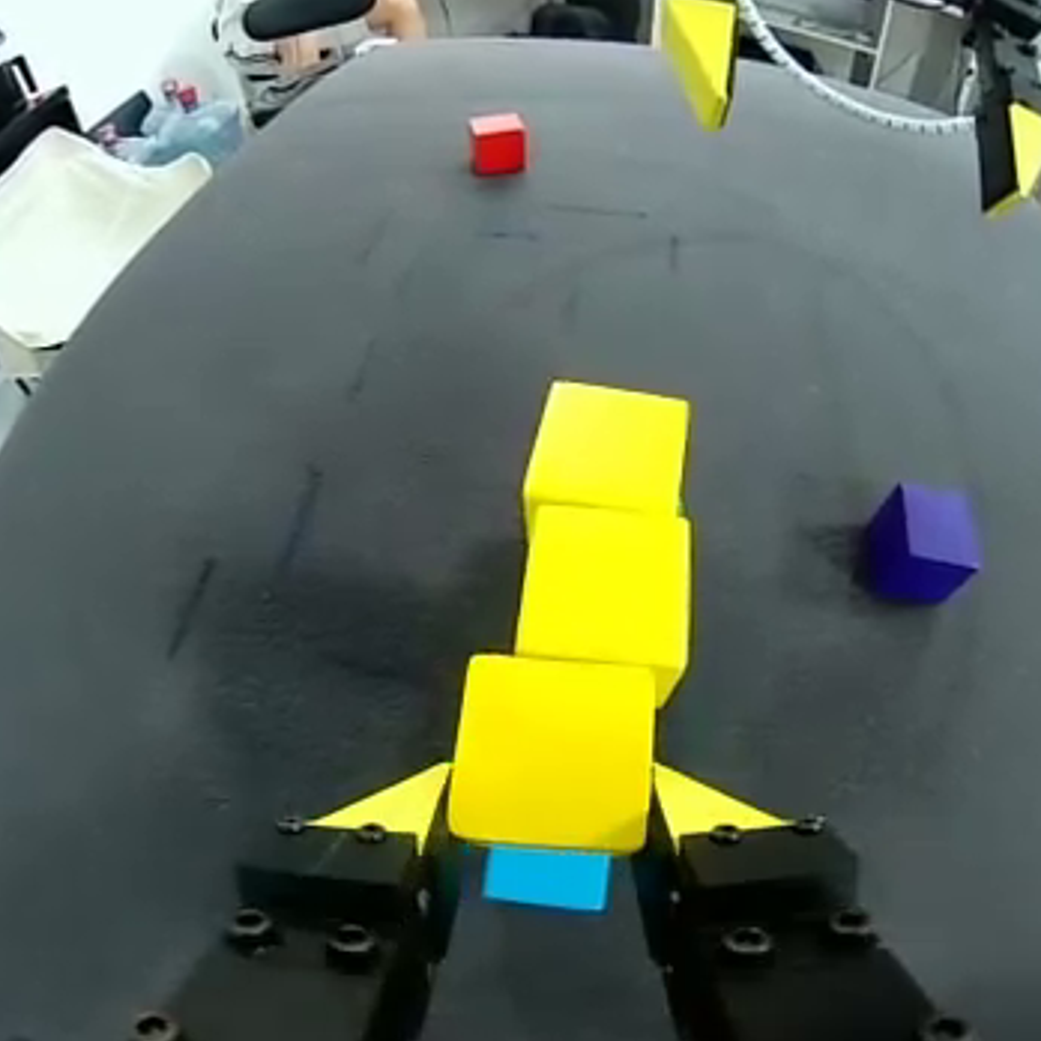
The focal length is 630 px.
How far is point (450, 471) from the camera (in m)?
0.236
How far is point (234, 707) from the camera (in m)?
0.191
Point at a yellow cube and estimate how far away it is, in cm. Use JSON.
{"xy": [554, 737], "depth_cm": 9.7}
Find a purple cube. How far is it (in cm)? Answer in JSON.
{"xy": [919, 551], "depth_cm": 18.2}
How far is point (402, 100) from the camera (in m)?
0.427
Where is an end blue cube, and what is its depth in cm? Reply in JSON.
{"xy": [521, 877], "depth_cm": 13.9}
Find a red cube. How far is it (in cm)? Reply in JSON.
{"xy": [495, 133], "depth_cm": 32.3}
